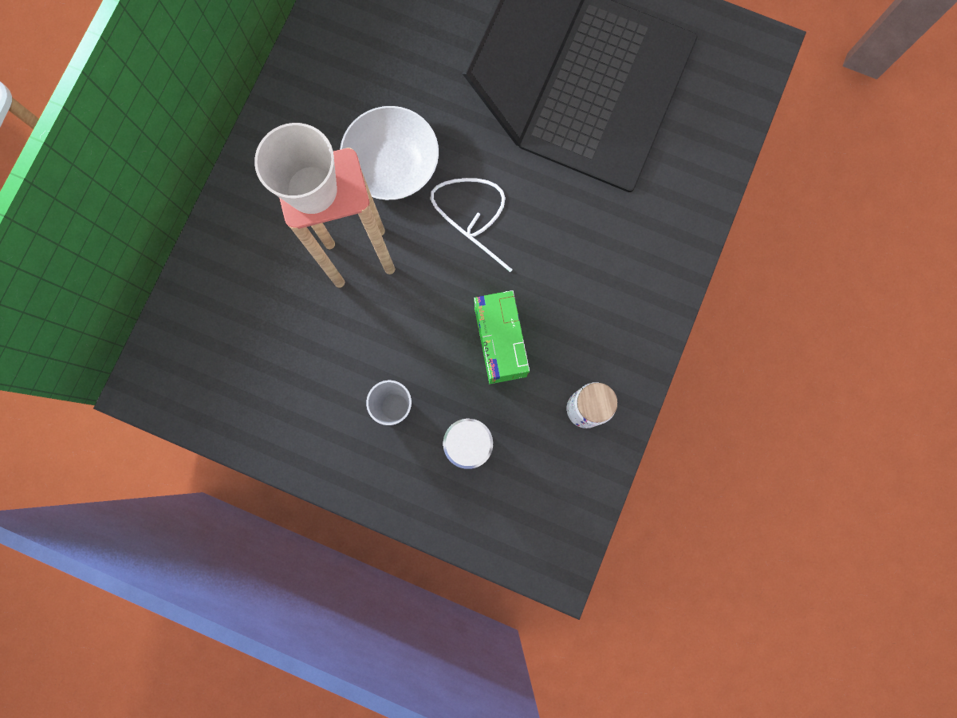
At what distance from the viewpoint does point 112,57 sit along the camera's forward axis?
40.17 inches

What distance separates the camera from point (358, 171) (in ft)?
3.095

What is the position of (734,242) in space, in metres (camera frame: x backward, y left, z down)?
(-2.006, -0.692, -0.313)

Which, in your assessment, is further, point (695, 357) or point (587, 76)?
point (695, 357)

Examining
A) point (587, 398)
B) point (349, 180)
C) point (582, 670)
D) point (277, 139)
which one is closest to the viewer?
point (277, 139)

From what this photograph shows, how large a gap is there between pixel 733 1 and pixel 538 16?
1185 millimetres

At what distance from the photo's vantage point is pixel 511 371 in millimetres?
1144

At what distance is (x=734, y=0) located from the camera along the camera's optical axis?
6.920ft

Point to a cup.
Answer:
(388, 402)

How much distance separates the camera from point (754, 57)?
1.303m

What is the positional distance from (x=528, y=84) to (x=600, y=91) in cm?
13.4

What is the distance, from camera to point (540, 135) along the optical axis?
1267 millimetres

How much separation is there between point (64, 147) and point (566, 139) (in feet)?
2.498

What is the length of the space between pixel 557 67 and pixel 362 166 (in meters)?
0.379

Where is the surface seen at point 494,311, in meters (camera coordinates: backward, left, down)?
(-1.158, -0.024, -0.074)

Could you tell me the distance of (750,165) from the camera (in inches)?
50.15

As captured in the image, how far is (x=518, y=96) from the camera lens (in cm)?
122.6

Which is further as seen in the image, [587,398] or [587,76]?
[587,76]
